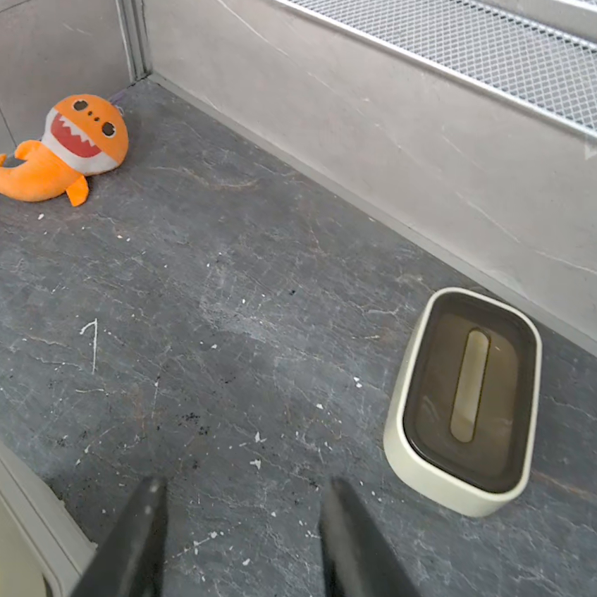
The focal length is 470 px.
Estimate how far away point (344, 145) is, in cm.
70.6
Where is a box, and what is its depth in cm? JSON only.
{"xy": [464, 397], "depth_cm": 46.5}
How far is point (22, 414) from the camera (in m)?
0.522
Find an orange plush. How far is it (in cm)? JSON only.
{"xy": [58, 156], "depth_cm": 68.8}
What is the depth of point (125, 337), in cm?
57.7
